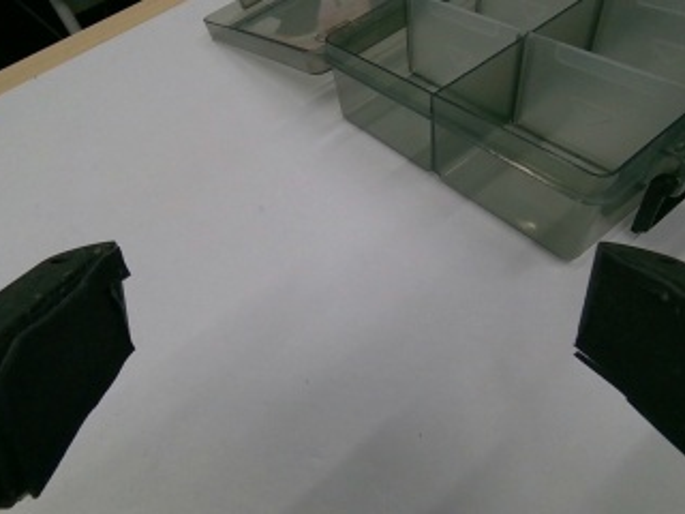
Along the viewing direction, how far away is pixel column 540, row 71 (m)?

0.180

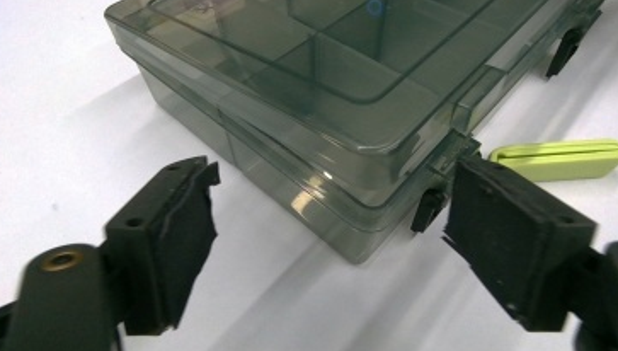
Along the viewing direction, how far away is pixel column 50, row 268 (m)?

0.063

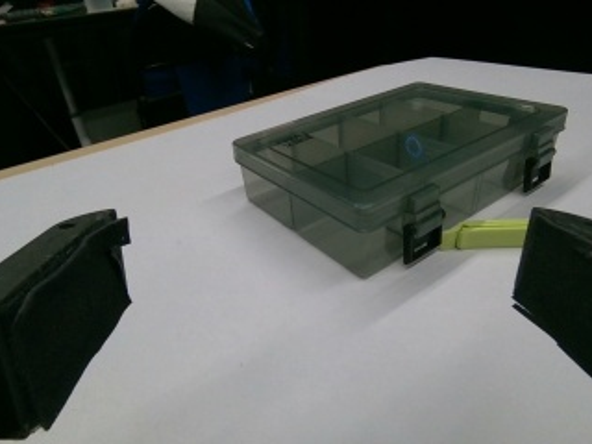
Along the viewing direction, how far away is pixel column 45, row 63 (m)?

1.438

